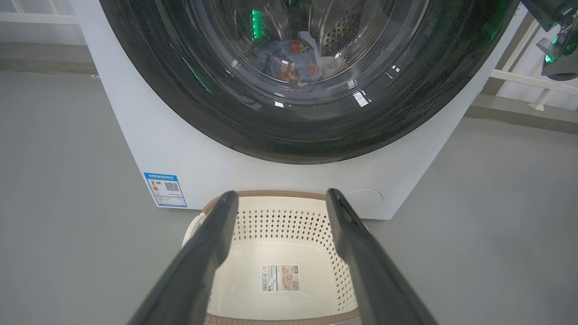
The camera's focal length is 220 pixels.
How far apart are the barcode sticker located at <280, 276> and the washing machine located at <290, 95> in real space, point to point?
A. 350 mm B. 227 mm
A
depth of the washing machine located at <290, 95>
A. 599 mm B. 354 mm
B
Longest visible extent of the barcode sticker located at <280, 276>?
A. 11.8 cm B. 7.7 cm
B
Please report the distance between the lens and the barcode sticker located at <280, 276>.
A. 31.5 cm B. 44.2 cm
B
